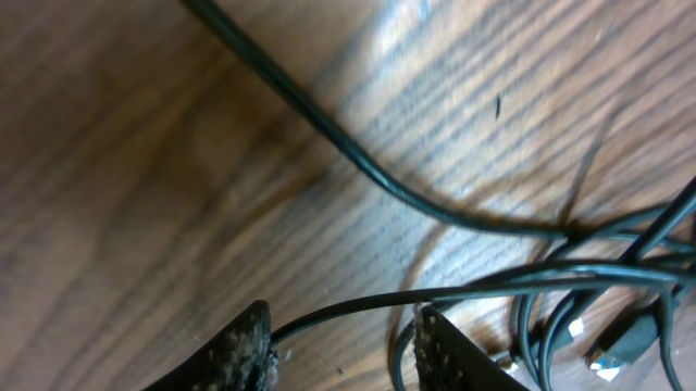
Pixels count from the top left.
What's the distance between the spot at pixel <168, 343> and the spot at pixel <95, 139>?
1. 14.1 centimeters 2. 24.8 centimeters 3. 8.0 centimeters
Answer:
3
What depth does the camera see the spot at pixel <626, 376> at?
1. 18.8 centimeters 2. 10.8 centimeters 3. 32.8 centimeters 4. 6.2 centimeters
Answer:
1
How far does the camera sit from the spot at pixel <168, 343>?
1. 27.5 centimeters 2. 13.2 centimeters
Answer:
2
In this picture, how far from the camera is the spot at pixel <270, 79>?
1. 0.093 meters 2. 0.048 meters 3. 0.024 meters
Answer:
1
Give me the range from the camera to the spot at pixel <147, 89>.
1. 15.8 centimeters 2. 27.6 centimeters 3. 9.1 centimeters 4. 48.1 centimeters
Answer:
3
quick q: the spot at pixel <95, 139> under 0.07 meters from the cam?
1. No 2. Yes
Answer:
1
